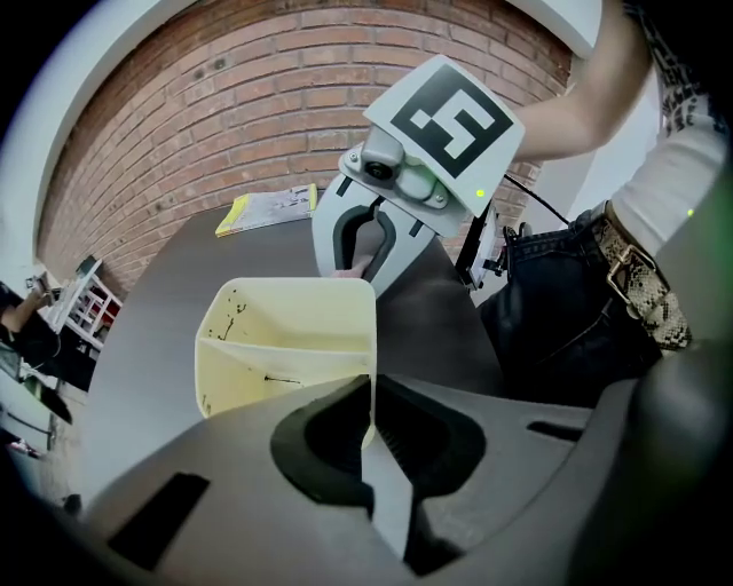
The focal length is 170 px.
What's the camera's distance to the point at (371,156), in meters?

From where the picture was taken, the point at (371,156) is about 0.083 meters away.

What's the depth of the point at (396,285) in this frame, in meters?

Seen from the camera, the point at (396,285) lies at a depth of 0.256 meters.

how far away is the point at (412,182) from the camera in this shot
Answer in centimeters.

The point at (412,182) has a depth from the camera of 10.1 centimeters.

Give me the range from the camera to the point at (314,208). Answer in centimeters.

From the viewpoint of this photo, the point at (314,208) is 39.2 centimeters away.

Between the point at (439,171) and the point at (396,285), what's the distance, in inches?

The distance of the point at (439,171) from the point at (396,285) is about 7.2 inches.

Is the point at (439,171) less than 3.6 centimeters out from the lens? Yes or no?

no

